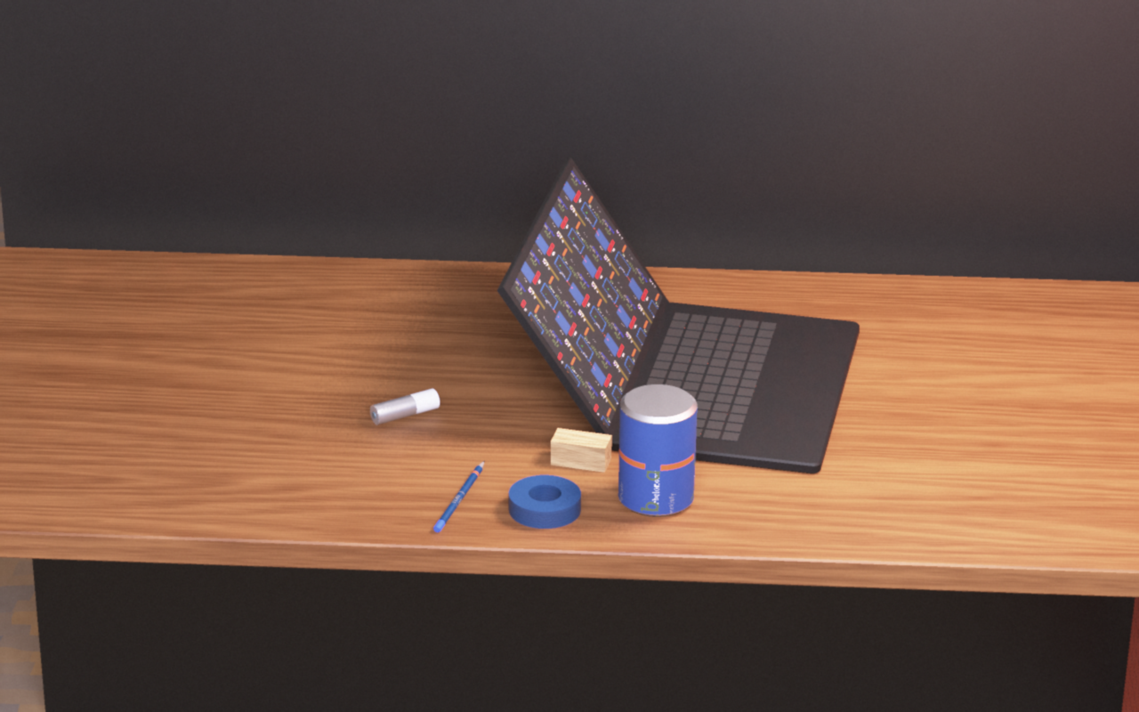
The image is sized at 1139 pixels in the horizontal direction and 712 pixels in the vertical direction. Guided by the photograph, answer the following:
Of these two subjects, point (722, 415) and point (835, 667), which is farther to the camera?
point (835, 667)

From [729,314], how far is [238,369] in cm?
53.4

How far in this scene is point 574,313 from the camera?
3.085 metres

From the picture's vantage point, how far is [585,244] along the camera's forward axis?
10.443 ft

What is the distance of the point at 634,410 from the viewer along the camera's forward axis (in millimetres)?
2884

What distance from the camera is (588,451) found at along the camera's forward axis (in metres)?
2.992

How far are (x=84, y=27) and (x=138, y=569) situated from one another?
71.3 cm

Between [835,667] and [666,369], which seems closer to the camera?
[666,369]

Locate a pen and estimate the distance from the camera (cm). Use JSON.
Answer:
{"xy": [458, 497], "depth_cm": 293.8}

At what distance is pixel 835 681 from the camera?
3748mm

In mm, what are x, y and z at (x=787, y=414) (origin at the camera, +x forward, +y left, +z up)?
(3082, -222, -59)

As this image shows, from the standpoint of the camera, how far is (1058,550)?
287.7 centimetres

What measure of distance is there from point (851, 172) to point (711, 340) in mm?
324

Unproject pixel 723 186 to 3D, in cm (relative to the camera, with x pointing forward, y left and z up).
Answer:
(344.0, -17.6, 19.3)

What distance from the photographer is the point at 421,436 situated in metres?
3.058

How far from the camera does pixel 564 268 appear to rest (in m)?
3.112

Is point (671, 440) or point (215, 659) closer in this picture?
point (671, 440)

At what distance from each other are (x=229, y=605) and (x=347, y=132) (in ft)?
2.176
